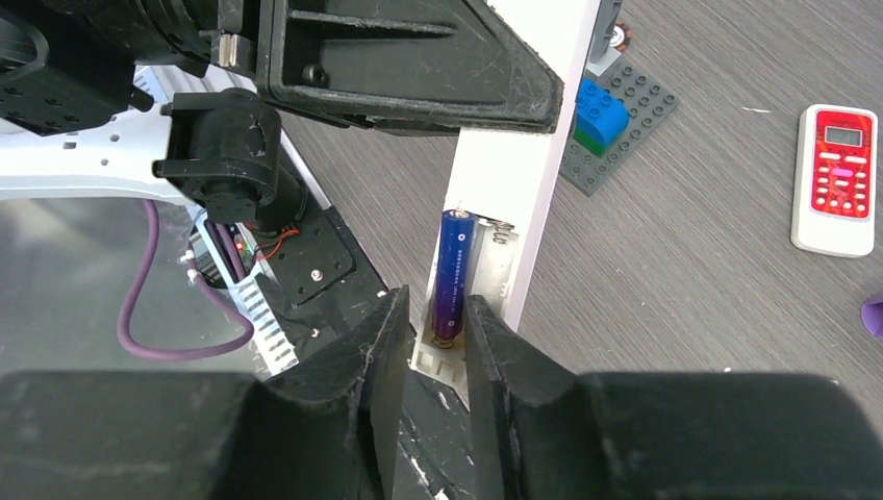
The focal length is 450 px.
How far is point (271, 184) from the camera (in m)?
0.325
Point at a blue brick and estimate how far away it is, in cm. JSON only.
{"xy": [596, 120], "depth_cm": 38.0}
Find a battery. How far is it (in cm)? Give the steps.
Position in the image: (455, 271)
Edges: (443, 343), (459, 212)
Apparent size = √((459 - 443)² + (343 - 212)²) = 132 px
Actual size ≈ 4.4 cm
Depth = focal length · actual size / apparent size = 450 · 4.4 / 132 = 15.0 cm
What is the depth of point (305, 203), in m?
0.433
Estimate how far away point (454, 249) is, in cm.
13.8
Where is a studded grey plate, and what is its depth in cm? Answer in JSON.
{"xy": [635, 99], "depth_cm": 42.2}
